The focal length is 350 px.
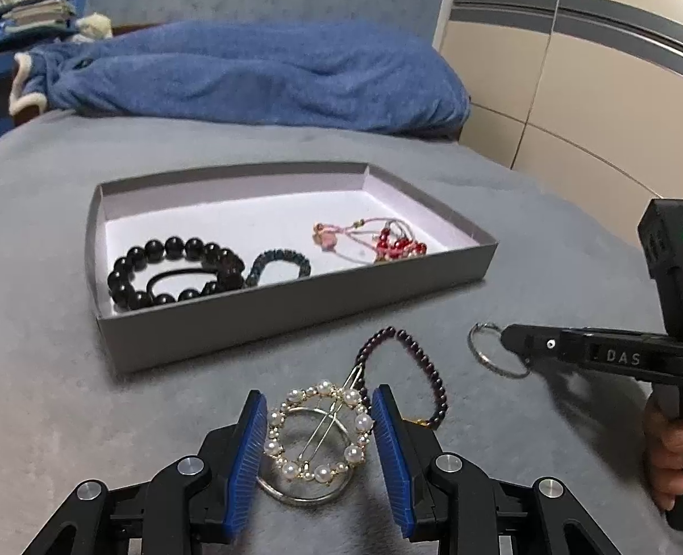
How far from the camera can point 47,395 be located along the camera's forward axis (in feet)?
0.375

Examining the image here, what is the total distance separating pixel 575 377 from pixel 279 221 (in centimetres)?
27.2

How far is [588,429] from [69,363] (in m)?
0.301

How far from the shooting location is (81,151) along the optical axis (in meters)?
0.429

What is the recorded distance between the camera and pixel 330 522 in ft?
0.346

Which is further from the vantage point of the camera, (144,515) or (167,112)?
(167,112)

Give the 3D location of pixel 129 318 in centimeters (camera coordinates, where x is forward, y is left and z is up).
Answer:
(12.5, 8.7, -1.5)

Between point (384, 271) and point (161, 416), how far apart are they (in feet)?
0.461

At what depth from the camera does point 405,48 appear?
39.04 inches

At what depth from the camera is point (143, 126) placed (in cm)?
62.1

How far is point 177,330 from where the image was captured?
142 mm

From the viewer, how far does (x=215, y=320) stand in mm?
152

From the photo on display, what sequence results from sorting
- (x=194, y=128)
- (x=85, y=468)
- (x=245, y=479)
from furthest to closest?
(x=194, y=128), (x=85, y=468), (x=245, y=479)

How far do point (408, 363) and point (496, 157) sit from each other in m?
1.709

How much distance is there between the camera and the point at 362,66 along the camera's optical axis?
967 mm

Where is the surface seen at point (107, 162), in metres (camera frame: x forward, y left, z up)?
(0.393, 0.322, 0.172)

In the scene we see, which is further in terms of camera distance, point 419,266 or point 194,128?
point 194,128

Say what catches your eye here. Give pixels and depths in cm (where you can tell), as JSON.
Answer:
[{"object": "blue blanket", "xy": [265, 74], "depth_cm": 84.0}, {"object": "pearl ring hair clip", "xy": [319, 438]}, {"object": "dark red bead bracelet", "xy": [412, 370]}, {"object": "wardrobe", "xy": [606, 80]}, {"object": "black bead bracelet", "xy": [162, 273]}, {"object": "thin silver hoop bangle", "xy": [489, 350]}]
